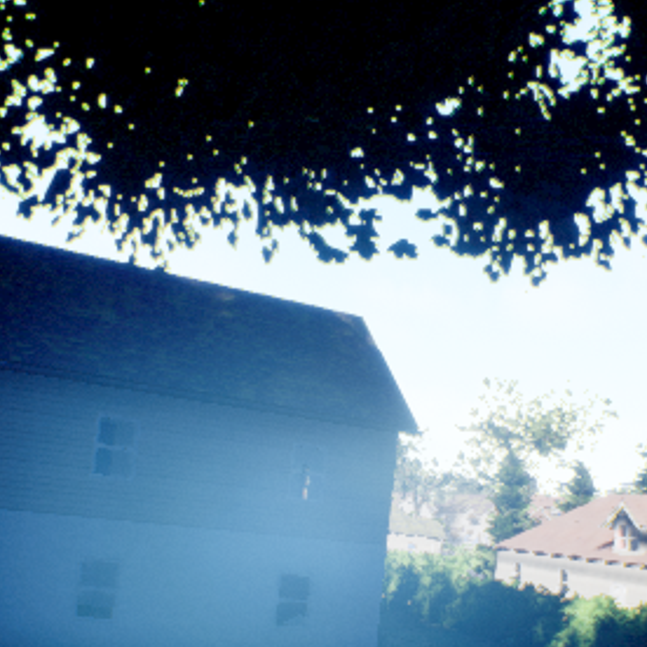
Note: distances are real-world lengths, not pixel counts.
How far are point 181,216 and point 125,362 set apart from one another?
207 inches

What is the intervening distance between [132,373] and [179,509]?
11.8 ft

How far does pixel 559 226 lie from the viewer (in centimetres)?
752

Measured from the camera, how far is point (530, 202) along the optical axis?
768 cm

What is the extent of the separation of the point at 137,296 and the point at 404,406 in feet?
27.9

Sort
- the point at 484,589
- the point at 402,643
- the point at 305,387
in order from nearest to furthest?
1. the point at 305,387
2. the point at 402,643
3. the point at 484,589

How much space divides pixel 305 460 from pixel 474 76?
58.5 feet

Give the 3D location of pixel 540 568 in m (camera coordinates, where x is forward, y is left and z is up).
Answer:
(45.71, -14.11, -15.83)

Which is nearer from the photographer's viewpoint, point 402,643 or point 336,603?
point 336,603

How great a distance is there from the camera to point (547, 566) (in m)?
45.1

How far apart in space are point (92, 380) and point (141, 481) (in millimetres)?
2710

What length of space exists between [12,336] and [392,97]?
1435 centimetres

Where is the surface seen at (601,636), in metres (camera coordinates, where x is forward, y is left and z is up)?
(22.68, -9.20, -10.27)

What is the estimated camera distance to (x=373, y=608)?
20026 mm

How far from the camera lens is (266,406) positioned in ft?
65.0

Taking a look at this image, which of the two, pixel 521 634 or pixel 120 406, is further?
pixel 521 634

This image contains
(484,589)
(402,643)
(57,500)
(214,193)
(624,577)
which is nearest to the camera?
(214,193)

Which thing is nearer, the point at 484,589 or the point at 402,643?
the point at 402,643

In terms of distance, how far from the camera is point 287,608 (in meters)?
19.4

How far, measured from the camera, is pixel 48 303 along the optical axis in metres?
21.2

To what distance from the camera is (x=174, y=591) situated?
1842 centimetres

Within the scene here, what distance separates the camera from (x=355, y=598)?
19919 mm

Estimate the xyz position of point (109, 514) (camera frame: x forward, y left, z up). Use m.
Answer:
(18.35, 5.26, -4.76)
